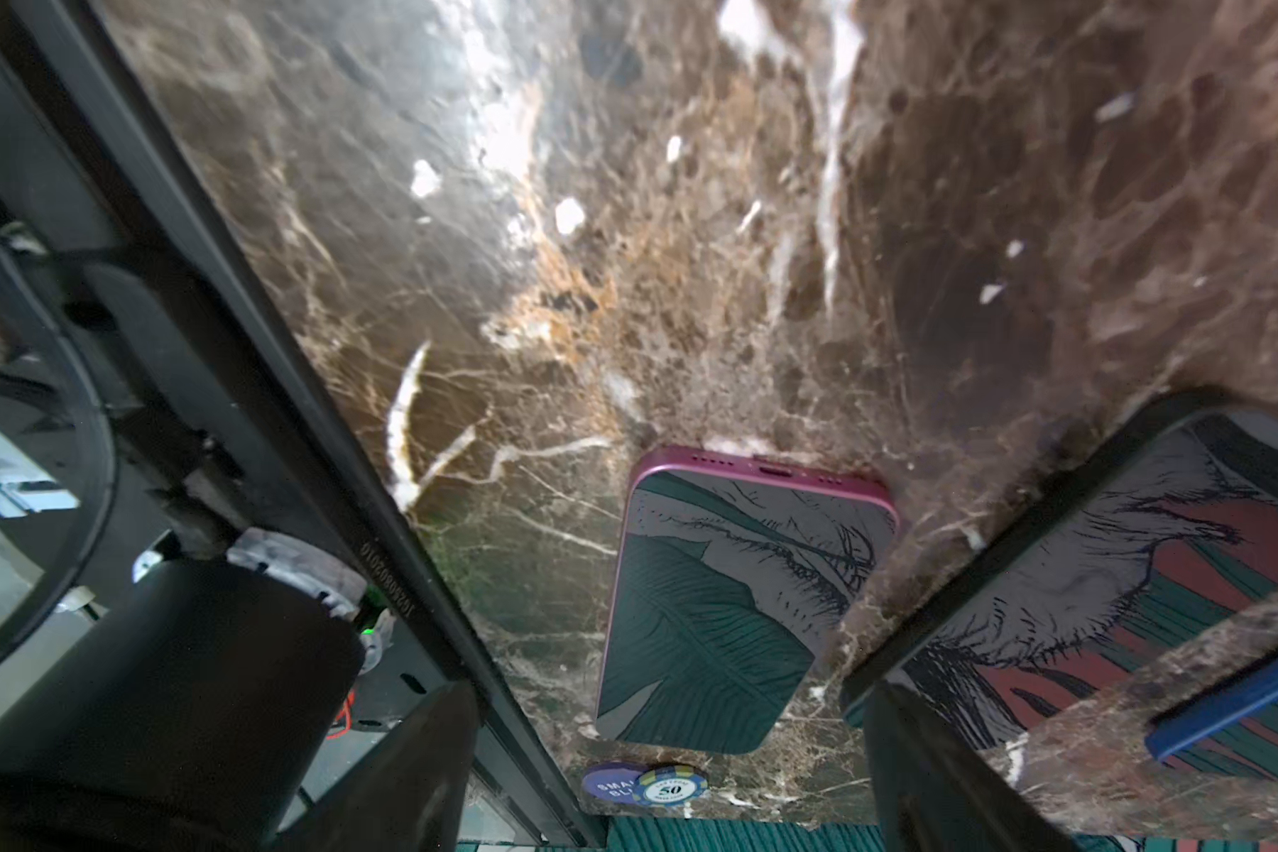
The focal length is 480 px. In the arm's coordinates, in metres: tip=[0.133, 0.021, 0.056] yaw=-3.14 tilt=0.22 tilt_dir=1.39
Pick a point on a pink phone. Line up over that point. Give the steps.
Pink phone: at (757, 542)
Where the gripper would land: (673, 525)
Offset right in the picture ≈ 0.024 m
Offset up in the picture ≈ -0.005 m
Picture right, in the arm's axes = (cos(yaw), sin(yaw)) = (cos(-3.14), sin(-3.14)) = (-1.000, -0.002)
Picture up, in the arm's axes = (-sin(yaw), cos(yaw)) = (0.002, -1.000)
Move = offset right × picture right + offset up × picture up = 0.024 × (-1.000, -0.002) + (-0.005) × (0.002, -1.000) = (-0.024, 0.005) m
Target = tip + move = (0.133, 0.021) + (-0.024, 0.005) = (0.109, 0.026) m
Length of the move = √((-0.024)² + 0.005²) = 0.025 m
Lined up to begin with (within 0.02 m)? 0.025 ≥ 0.02, so no
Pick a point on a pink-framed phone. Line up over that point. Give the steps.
Pink-framed phone: at (847, 492)
Where the gripper would land: (673, 525)
Offset right in the picture ≈ 0.044 m
Offset up in the picture ≈ 0.014 m
Picture right, in the arm's axes = (cos(yaw), sin(yaw)) = (cos(-3.14), sin(-3.14)) = (-1.000, -0.002)
Picture up, in the arm's axes = (-sin(yaw), cos(yaw)) = (0.002, -1.000)
Move = offset right × picture right + offset up × picture up = 0.044 × (-1.000, -0.002) + 0.014 × (0.002, -1.000) = (-0.044, -0.014) m
Target = tip + move = (0.133, 0.021) + (-0.044, -0.014) = (0.089, 0.007) m
Length of the move = √((-0.044)² + (-0.014)²) = 0.046 m
Lined up to begin with (within 0.02 m)? 0.046 ≥ 0.02, so no
